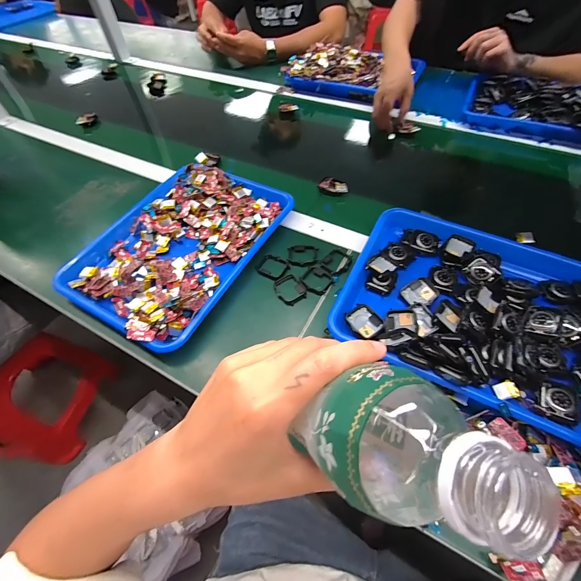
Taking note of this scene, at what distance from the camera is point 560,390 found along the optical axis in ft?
1.029

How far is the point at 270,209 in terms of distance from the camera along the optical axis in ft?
1.672

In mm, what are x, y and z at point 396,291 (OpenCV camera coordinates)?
(143, 1, 411)

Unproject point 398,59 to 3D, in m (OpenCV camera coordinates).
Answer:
(0.224, -0.481, 0.636)

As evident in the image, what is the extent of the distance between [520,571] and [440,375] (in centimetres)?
16.3

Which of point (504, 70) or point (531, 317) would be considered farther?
point (504, 70)

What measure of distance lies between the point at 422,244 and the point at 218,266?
0.987 feet

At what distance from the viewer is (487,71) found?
0.715 meters

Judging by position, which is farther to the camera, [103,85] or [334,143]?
[103,85]

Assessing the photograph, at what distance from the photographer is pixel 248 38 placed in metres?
0.861

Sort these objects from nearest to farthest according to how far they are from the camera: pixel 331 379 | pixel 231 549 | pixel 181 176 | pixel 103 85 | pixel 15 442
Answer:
pixel 331 379 < pixel 231 549 < pixel 181 176 < pixel 15 442 < pixel 103 85

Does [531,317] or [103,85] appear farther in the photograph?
[103,85]

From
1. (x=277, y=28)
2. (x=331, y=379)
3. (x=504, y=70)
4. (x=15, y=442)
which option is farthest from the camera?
(x=277, y=28)

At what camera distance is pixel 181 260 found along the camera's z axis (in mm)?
480

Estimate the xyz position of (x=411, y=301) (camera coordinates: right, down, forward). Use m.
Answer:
(0.158, 0.015, 0.399)

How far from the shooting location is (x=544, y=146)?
583 mm

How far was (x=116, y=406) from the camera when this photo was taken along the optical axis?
1.146m

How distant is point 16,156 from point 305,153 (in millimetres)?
1007

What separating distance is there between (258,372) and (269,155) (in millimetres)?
1508

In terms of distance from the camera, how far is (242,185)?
547mm

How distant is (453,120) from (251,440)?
2.524 ft

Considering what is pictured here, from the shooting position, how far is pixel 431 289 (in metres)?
0.403

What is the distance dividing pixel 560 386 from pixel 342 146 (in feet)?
3.793
